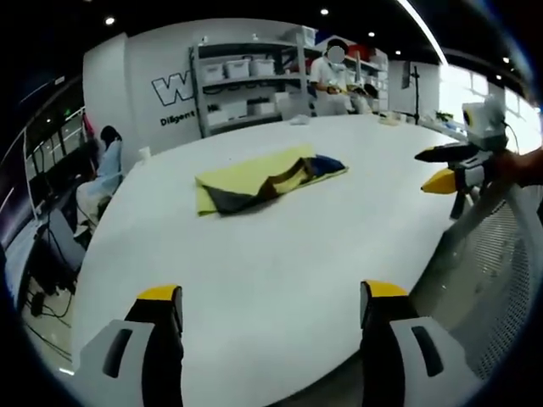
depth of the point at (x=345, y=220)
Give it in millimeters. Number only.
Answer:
277
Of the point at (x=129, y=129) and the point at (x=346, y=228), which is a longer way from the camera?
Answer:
point at (x=129, y=129)
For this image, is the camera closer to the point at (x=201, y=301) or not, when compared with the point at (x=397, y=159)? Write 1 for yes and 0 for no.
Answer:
1
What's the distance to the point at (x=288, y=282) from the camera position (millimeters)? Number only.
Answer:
197
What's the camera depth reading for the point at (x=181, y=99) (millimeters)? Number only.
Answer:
2021
